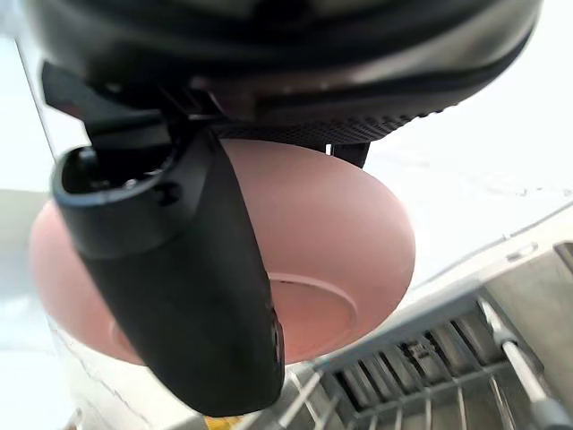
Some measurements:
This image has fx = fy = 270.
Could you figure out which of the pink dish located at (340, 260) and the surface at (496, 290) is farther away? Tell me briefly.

The surface at (496, 290), I'd say.

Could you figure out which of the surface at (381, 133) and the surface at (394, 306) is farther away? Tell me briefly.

The surface at (394, 306), I'd say.

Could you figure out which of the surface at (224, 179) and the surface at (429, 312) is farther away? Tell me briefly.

The surface at (429, 312), I'd say.

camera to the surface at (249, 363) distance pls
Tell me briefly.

3 inches, roughly.

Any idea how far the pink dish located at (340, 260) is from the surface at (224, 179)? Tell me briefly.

roughly 2 inches

